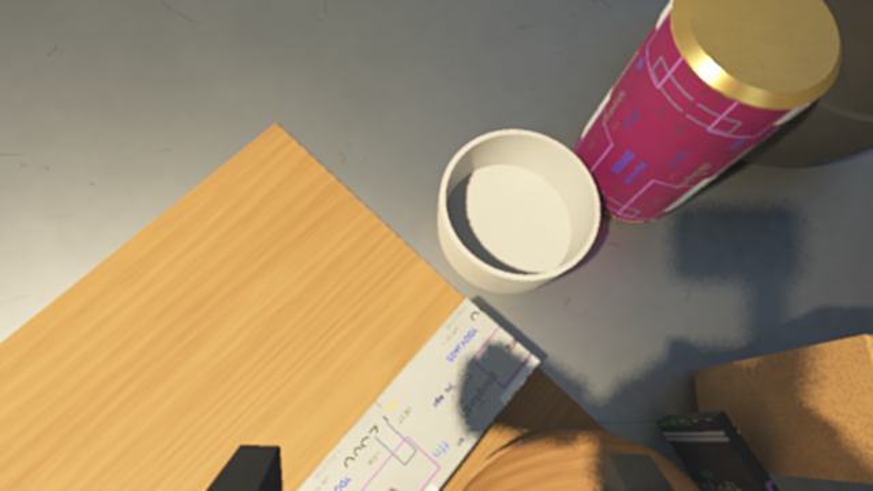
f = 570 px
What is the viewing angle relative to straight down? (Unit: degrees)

19

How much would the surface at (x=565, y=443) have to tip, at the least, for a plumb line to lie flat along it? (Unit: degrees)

52

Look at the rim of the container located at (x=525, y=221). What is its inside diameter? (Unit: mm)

72

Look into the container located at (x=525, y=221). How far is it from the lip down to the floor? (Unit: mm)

30

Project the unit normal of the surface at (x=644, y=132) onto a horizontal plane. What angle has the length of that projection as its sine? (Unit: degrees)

90

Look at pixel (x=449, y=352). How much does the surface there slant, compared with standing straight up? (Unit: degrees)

90

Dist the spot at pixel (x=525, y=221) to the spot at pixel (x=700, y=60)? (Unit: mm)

120

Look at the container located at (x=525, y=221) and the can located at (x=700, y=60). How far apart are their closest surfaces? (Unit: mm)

10

